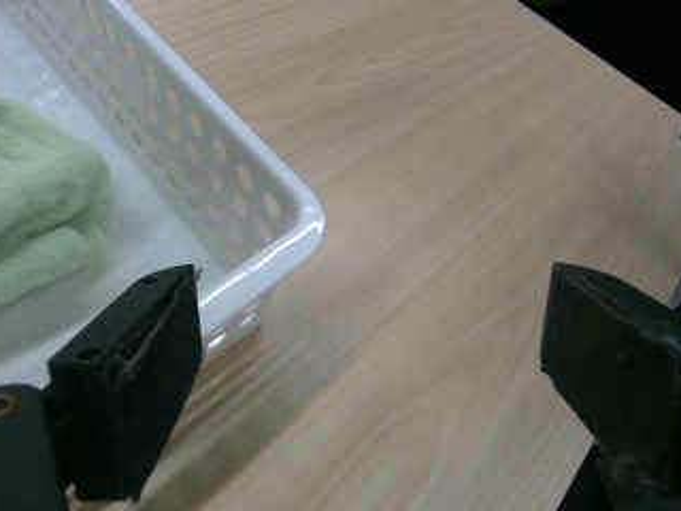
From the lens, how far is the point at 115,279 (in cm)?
20.2

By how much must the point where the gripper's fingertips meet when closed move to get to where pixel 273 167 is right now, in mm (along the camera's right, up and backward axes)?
(-30, 36, -35)

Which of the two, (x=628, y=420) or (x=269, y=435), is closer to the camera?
(x=628, y=420)

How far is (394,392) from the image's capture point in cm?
20.7

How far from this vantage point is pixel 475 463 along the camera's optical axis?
19.9cm

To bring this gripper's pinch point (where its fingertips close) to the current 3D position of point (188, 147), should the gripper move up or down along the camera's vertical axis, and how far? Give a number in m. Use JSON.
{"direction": "up", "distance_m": 0.050}

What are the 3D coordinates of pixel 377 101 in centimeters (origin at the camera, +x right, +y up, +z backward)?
(2.5, 10.5, -31.5)

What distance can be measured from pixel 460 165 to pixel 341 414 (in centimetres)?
18.1

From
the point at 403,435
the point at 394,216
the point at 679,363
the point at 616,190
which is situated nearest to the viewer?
the point at 679,363

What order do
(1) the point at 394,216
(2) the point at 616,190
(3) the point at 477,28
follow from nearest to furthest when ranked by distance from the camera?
(1) the point at 394,216 < (2) the point at 616,190 < (3) the point at 477,28

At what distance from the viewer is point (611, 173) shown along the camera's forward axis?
33.5cm

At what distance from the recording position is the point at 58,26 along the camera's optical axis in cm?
22.4

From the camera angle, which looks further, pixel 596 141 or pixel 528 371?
pixel 596 141

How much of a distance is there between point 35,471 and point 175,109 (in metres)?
0.15

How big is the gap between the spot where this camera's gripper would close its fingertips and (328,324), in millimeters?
107

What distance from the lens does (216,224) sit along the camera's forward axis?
197 mm

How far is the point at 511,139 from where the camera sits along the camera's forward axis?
12.92 inches

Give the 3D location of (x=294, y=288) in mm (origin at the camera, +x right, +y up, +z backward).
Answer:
(-22, -16, -222)

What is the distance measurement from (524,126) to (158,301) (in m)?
0.33

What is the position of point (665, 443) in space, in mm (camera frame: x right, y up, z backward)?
(45, -26, -64)

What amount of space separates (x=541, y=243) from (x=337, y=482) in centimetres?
18.5

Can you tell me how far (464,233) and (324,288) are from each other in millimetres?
96

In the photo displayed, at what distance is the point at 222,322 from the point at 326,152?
178mm

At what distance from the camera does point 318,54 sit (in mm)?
327

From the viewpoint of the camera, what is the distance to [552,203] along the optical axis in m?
0.30

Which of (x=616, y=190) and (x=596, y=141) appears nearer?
(x=616, y=190)

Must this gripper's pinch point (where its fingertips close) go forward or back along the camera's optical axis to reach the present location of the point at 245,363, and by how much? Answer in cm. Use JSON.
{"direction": "forward", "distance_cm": 8.3}
